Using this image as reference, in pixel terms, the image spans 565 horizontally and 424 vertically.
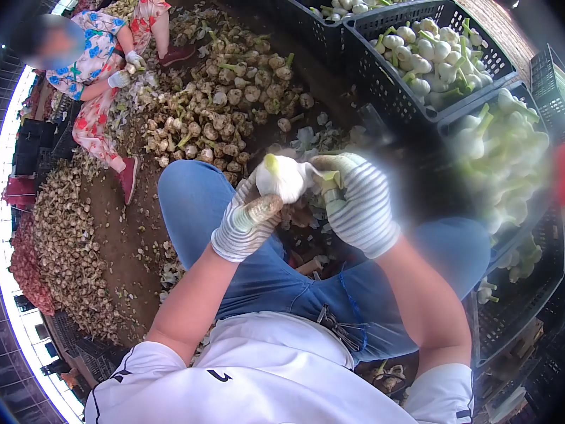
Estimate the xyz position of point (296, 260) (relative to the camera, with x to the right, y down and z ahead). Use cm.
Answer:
(4.1, 14.7, 64.9)

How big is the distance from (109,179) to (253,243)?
1286 mm

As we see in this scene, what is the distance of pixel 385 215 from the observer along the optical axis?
0.718ft

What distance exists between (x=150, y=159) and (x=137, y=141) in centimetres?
16.8

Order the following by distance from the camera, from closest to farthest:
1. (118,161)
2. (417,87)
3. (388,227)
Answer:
(388,227), (417,87), (118,161)

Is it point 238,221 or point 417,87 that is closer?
point 238,221

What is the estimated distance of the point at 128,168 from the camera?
85.3cm

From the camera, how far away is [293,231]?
740mm

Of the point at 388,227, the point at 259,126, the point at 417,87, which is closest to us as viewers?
the point at 388,227

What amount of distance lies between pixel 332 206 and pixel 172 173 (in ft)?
1.074

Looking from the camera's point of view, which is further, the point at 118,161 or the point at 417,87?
the point at 118,161

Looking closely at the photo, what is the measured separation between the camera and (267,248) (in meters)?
0.474

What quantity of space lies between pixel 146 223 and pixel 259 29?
1.031 m

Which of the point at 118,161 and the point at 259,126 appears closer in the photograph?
the point at 259,126

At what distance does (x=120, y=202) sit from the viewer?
38.88 inches

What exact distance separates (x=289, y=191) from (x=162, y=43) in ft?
3.645

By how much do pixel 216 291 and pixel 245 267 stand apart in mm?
123

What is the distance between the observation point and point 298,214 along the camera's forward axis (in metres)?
0.285

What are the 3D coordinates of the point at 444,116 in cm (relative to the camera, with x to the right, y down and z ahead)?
(30.8, -17.9, 29.6)

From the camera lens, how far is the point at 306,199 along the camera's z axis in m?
0.269

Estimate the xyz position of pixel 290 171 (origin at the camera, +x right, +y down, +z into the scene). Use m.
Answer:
(0.009, -0.044, 0.233)

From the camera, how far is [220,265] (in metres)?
0.288

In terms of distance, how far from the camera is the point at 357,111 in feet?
1.806
